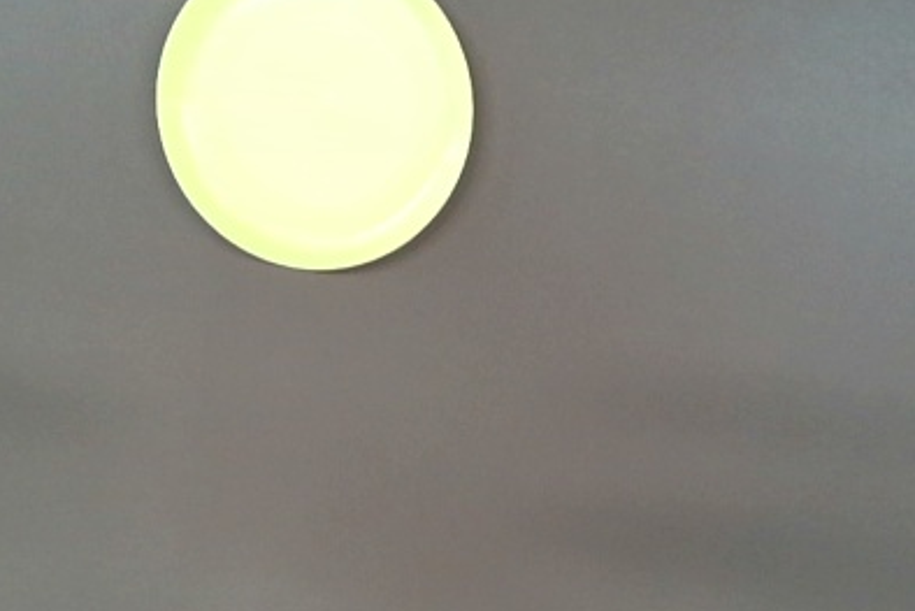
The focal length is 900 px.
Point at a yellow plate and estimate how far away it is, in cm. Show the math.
Position in the image: (312, 89)
Opposite edges: (156, 104), (472, 104)
Apparent span = 472 − 156 = 316 px
True span ≈ 18.6 cm
Depth = focal length × true span / apparent span = 900 × 18.6 / 316 = 53.0 cm
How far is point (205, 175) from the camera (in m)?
0.547
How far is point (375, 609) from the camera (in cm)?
64.6
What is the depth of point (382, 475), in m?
0.614
